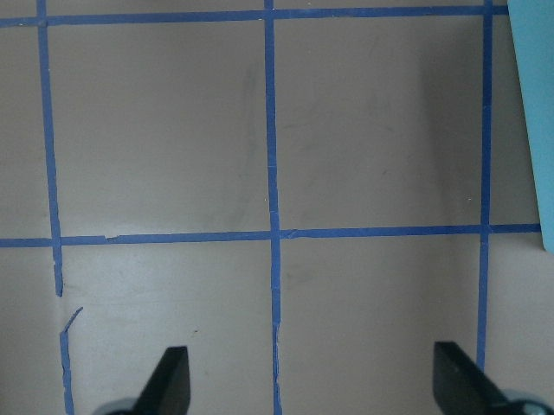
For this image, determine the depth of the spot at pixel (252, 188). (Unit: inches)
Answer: 17.8 inches
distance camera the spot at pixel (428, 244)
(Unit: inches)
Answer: 18.3 inches
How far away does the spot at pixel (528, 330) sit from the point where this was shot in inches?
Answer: 18.8 inches
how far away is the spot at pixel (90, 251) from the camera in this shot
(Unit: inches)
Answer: 18.0 inches
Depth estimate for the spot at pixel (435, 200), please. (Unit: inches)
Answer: 18.0 inches
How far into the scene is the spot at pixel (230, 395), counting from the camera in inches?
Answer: 18.8 inches
